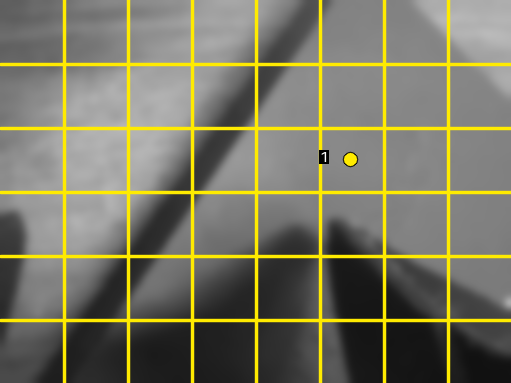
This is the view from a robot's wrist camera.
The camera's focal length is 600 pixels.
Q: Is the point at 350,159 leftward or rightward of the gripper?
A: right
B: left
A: A: right
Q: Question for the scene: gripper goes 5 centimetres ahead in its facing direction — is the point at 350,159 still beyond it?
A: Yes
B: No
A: B: No
